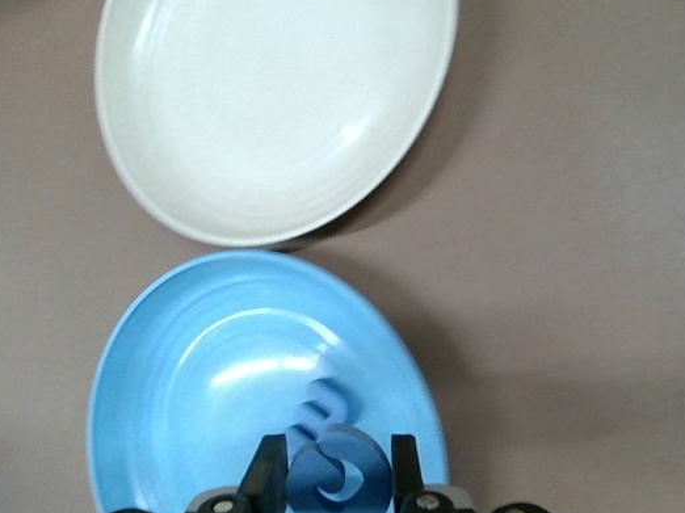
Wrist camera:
> Find the depth of the blue letter at (340, 486). Measure in inches. Digits only.
5.6
> how far apart pixel (659, 231) and pixel (186, 113)
Measure in inches. Digits only.
9.5
> How far away does pixel (72, 110) sit from the point where this was shot? Measure in inches. Digits only.
13.1
